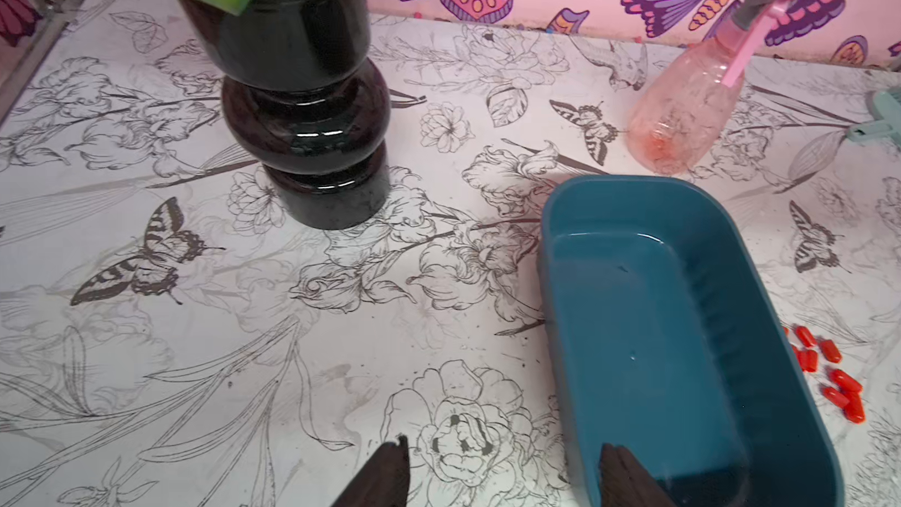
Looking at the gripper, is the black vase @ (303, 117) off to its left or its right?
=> Left for the black vase @ (303, 117).
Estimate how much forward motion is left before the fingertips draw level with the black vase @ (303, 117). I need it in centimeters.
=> Still 16.8 cm.
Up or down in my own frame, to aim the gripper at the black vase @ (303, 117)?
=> Shift up.
